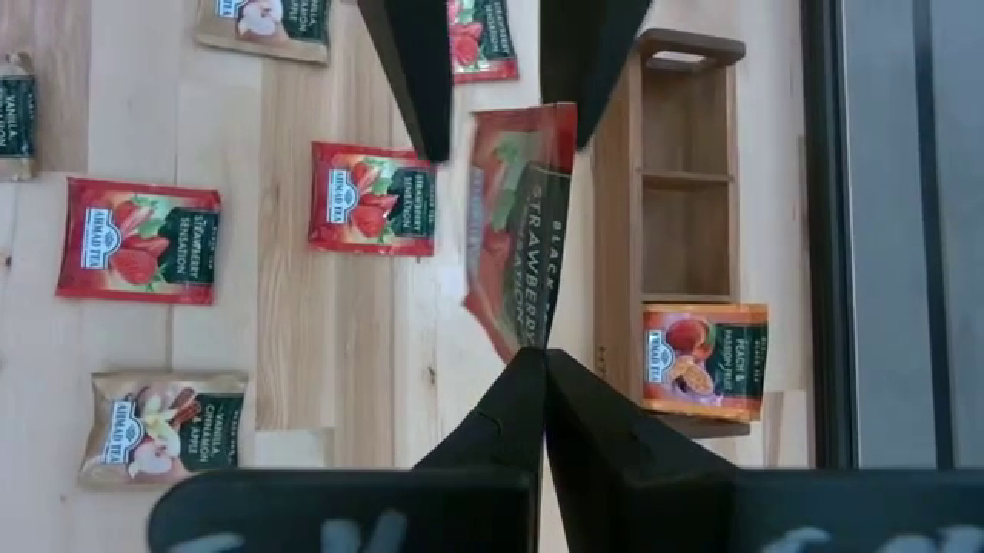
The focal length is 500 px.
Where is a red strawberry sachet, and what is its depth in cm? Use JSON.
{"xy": [142, 229], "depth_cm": 27.1}
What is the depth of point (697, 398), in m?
0.297
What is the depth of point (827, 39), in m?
0.389
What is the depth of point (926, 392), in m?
1.559
